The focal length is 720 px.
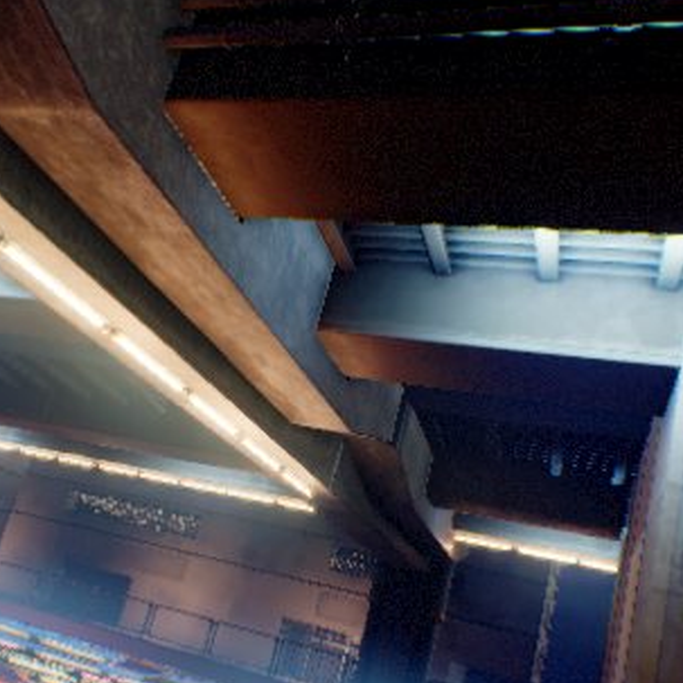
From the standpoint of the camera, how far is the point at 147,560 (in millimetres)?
47721

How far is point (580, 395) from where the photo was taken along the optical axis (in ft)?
41.7

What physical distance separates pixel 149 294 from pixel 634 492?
12.9m

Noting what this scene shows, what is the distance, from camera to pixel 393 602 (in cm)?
3056

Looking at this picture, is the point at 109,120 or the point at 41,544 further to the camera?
the point at 41,544

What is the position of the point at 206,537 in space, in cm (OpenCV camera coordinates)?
(-915, 1335, 4699)

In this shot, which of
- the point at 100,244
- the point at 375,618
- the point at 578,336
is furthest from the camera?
the point at 375,618

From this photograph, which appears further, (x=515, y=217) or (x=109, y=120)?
(x=515, y=217)

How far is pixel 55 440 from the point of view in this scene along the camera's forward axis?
34.1 m

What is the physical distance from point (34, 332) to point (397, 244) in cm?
955

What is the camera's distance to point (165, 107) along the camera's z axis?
840cm

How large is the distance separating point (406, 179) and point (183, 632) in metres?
42.9

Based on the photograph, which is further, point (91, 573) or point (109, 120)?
point (91, 573)

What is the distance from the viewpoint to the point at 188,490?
50.2 m

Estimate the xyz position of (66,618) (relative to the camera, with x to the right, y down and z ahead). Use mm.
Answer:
(-9965, 10069, 24684)

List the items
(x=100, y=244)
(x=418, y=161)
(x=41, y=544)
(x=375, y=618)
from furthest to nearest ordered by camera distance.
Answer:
(x=41, y=544)
(x=375, y=618)
(x=100, y=244)
(x=418, y=161)

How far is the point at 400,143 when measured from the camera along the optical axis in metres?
7.98

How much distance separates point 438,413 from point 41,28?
14990 millimetres

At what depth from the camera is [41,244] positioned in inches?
351

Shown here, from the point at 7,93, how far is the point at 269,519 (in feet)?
136

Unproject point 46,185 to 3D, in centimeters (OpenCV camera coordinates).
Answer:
(-345, -175, 867)

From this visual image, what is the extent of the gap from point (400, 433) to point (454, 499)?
460cm

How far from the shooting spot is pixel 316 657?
4350cm
